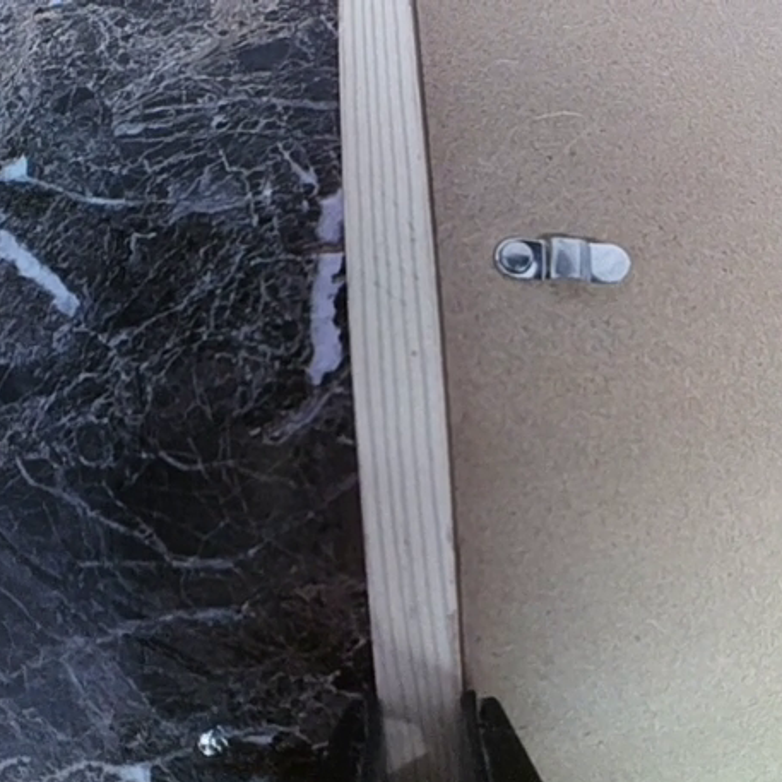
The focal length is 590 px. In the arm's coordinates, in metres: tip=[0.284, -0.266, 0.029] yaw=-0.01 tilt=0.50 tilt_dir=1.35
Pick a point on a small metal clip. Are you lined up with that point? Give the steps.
Small metal clip: at (550, 257)
Spot straight below the gripper: (418, 700)
Error right in the image ~ 0.025 m
Error up in the image ~ 0.083 m
Image right, in the arm's axes = (cos(yaw), sin(yaw)) = (cos(-0.01), sin(-0.01)) = (1.000, -0.010)
Image up, in the arm's axes = (-sin(yaw), cos(yaw)) = (0.010, 1.000)
Move = error right * image right + error up * image up = 0.025 * (1.000, -0.010) + 0.083 * (0.010, 1.000) = (0.026, 0.083) m
Goal = tip + move = (0.284, -0.266) + (0.026, 0.083) = (0.310, -0.183) m
Length of the move = sqrt(0.026**2 + 0.083**2) = 0.087 m
Lined up (within 0.02 m)? 0.087 >= 0.02, so no
